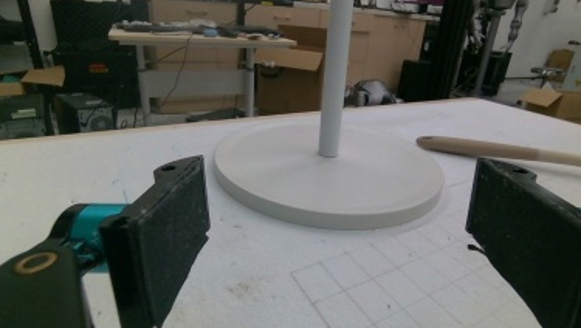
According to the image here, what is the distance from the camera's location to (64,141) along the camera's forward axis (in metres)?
0.332

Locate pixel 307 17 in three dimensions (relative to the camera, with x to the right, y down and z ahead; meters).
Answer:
(0.127, -1.081, 2.446)

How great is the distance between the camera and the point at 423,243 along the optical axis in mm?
217

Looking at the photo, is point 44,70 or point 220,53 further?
point 44,70

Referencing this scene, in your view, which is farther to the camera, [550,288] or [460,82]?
[460,82]

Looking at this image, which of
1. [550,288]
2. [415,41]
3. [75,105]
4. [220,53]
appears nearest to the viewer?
[550,288]

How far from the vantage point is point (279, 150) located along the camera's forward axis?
0.316 metres

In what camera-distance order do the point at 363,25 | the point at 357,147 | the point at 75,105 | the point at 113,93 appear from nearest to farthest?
the point at 357,147 → the point at 75,105 → the point at 113,93 → the point at 363,25

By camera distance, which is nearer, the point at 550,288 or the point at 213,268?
the point at 550,288

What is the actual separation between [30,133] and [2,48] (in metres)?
1.686

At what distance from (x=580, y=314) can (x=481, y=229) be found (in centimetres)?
3.3

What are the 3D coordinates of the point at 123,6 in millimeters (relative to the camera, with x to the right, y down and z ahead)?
(-1264, -1192, 2550)

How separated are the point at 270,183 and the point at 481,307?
0.507ft

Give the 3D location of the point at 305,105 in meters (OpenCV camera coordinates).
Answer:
(0.107, -0.396, 2.276)

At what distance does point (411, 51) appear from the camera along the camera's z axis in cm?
310.3

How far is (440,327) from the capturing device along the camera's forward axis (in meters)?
0.157

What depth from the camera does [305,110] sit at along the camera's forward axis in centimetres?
228.7

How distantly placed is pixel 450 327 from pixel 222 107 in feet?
7.472

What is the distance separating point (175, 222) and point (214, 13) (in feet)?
7.081

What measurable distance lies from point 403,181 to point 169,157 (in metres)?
0.210

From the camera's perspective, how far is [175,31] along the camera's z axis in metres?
1.433

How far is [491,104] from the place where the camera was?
63.9 centimetres

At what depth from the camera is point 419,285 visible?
0.596 ft
